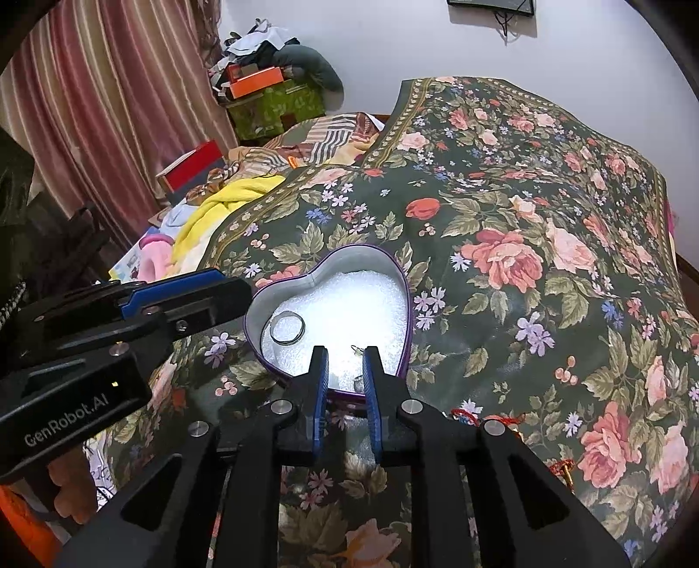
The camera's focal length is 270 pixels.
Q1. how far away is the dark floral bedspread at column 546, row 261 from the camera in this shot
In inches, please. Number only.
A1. 6.0

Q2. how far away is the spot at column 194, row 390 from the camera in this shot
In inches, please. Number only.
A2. 6.1

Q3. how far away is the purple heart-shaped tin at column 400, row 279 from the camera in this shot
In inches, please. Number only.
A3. 6.1

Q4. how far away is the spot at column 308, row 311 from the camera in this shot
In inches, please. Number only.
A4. 6.4

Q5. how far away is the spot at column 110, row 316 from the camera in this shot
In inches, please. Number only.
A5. 3.8

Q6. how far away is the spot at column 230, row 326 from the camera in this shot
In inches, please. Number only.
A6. 7.4

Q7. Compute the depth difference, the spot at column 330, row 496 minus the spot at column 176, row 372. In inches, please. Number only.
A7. -2.7

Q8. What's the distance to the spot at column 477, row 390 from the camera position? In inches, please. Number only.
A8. 5.3

